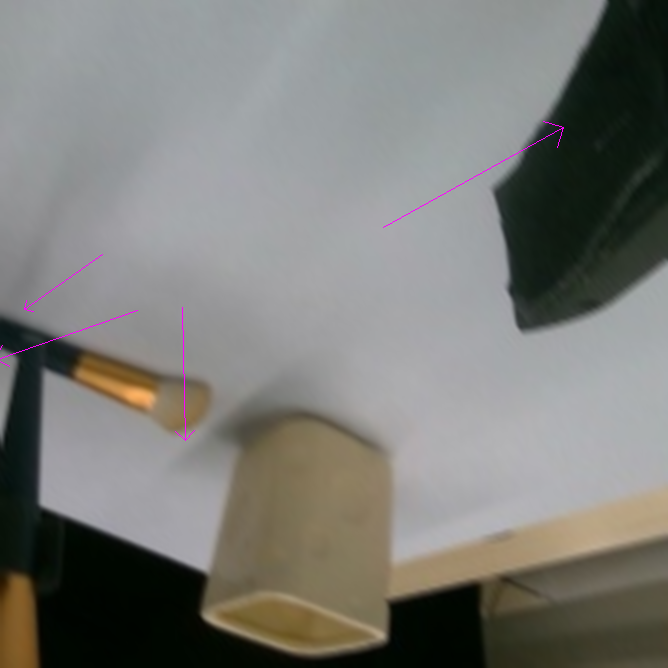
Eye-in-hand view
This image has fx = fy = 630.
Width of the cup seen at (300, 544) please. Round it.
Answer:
4 in.
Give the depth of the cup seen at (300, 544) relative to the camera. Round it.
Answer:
12 in.
